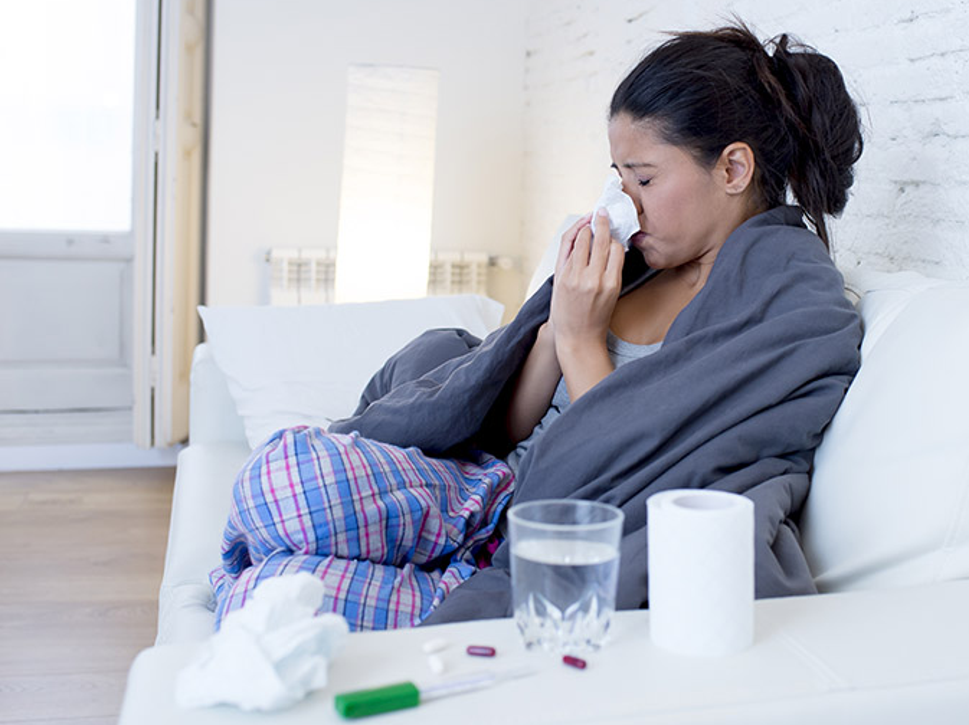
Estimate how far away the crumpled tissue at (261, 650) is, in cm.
73.1
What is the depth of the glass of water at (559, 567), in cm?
82.9
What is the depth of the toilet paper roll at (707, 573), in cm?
82.8
